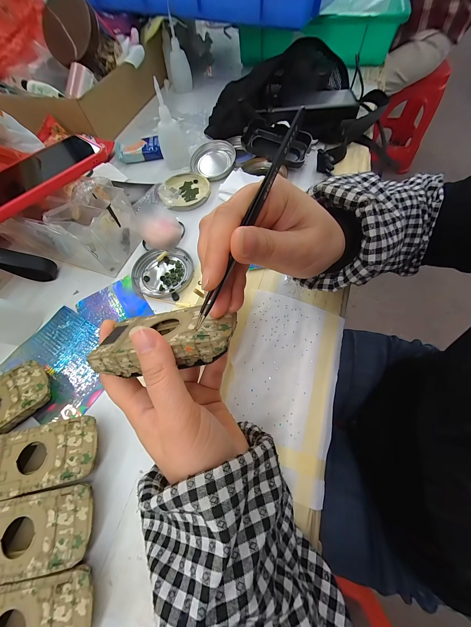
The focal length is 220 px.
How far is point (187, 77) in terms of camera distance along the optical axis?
1.703 ft

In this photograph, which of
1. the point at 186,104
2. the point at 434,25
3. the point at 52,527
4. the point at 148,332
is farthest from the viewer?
the point at 434,25

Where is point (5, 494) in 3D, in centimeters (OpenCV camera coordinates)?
(-18.9, 14.9, 18.3)

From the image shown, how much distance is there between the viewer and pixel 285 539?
14.7 cm

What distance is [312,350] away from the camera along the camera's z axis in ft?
0.793

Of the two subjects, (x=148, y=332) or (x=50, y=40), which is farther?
(x=50, y=40)

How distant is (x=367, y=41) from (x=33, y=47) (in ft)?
2.255

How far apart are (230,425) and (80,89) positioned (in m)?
0.586

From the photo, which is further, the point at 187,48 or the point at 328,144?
the point at 187,48

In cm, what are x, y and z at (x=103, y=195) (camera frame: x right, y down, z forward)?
(-18.4, -16.5, 30.9)

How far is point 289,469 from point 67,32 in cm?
71.9

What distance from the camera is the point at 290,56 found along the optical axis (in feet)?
1.373

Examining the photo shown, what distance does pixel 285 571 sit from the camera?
0.427 feet

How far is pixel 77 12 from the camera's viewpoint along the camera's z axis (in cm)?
35.9

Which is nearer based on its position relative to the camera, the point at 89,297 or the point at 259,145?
the point at 89,297

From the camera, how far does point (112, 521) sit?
190 millimetres

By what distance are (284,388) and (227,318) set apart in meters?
0.119

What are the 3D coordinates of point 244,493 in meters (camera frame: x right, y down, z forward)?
(0.005, 0.096, 0.118)

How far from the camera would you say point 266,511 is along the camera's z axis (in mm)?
122

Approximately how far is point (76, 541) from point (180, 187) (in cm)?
44.1

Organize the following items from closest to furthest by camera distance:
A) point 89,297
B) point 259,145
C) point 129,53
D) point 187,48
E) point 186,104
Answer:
point 89,297 < point 259,145 < point 129,53 < point 186,104 < point 187,48

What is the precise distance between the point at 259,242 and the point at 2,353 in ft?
1.088

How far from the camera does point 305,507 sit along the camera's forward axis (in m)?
0.184
